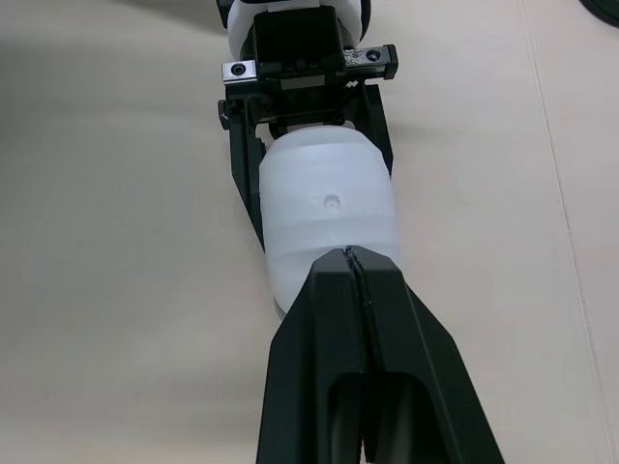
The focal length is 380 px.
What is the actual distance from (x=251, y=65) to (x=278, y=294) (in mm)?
98

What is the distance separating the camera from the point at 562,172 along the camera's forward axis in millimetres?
267

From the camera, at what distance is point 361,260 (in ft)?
0.255

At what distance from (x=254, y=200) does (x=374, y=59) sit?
3.21 inches

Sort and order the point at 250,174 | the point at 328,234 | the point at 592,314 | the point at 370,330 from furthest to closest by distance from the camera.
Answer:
the point at 592,314 > the point at 250,174 > the point at 328,234 > the point at 370,330

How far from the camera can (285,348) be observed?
64 mm

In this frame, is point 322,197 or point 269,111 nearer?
point 322,197

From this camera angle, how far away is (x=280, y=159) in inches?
5.15

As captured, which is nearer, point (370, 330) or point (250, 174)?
point (370, 330)

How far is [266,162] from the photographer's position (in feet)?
0.448

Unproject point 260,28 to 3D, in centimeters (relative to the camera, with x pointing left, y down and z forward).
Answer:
(2.2, -8.5, 15.5)

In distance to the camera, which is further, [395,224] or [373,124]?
[373,124]

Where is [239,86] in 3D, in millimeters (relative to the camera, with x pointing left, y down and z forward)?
(31, -62, 158)

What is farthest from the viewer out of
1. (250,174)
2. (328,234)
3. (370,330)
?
(250,174)

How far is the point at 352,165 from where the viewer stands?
12.6 centimetres

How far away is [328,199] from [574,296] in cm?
21.1

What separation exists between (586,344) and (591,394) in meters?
0.029

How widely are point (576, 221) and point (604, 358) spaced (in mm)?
89

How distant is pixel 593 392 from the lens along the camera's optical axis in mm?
221

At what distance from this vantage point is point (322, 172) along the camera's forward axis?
0.123 m

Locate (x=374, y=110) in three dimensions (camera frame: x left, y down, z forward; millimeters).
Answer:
(-28, -56, 172)

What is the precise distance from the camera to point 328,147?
5.10 inches
